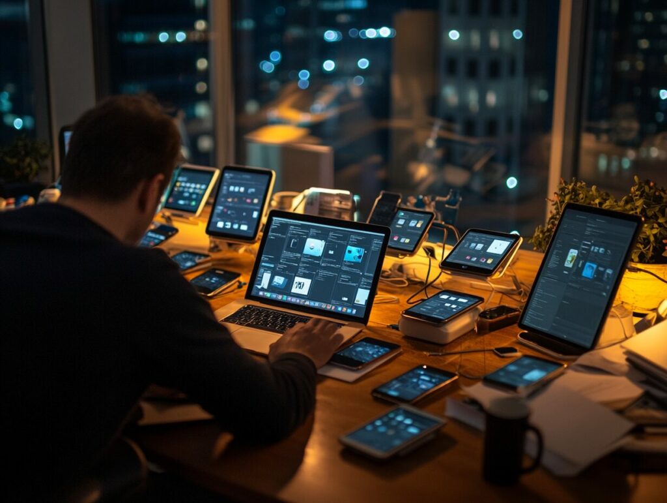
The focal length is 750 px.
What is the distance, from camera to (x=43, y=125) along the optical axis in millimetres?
4773

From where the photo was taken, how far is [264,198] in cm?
295

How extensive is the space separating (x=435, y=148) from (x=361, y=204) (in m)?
2.02

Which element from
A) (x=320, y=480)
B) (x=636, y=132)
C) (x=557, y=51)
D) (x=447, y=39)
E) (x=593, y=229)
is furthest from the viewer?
(x=447, y=39)

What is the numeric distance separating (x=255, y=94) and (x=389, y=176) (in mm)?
1341

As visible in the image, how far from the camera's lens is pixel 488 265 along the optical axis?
2381 mm

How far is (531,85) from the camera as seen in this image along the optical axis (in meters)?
4.57

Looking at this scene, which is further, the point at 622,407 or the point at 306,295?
the point at 306,295

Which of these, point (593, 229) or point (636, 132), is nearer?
point (593, 229)

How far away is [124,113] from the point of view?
158 cm

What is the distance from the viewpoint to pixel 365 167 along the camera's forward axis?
6285mm

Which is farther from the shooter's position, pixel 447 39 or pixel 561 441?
pixel 447 39

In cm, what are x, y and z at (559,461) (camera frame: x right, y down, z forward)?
(44, 41, 148)

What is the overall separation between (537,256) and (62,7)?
3.30 metres

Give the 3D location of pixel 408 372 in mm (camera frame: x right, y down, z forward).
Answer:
(190, 304, 1901)

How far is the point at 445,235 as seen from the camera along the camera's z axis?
284 centimetres

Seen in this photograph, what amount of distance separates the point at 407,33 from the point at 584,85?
203 cm

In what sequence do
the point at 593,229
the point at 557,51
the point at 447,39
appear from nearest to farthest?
1. the point at 593,229
2. the point at 557,51
3. the point at 447,39

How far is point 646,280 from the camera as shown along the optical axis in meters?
2.27

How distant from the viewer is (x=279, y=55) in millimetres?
5340

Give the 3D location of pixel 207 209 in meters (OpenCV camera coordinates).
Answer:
(-0.66, -0.22, 3.96)

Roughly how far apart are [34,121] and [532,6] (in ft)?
10.2

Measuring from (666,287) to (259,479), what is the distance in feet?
4.73
